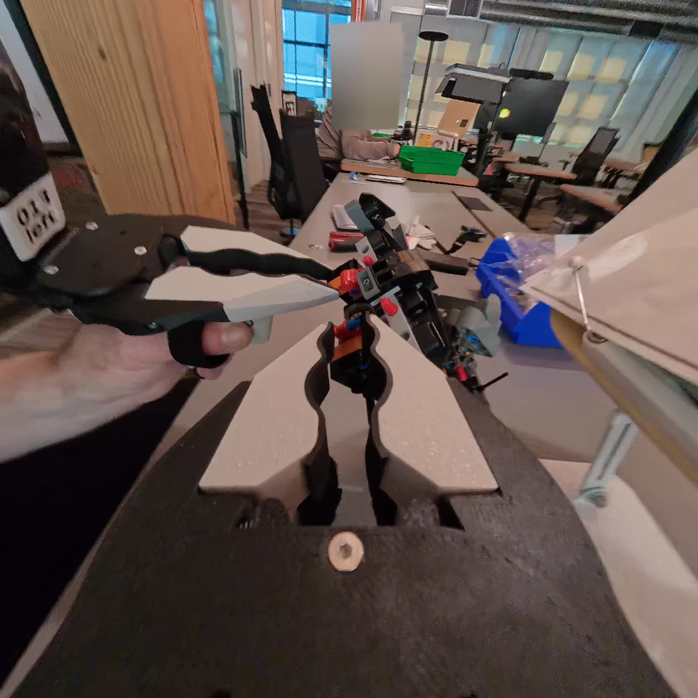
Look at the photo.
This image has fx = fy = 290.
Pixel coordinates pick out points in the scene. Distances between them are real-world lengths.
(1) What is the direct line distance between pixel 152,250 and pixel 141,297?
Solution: about 3.7 centimetres
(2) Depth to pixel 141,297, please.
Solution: about 15.3 centimetres
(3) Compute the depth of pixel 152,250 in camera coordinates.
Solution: about 17.2 centimetres
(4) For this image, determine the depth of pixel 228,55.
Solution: about 322.6 centimetres
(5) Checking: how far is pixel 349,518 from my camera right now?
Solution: about 25.2 centimetres
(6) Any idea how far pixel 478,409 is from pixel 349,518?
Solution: about 21.5 centimetres
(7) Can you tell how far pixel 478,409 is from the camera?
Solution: about 8.3 centimetres
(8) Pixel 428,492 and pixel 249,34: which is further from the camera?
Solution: pixel 249,34
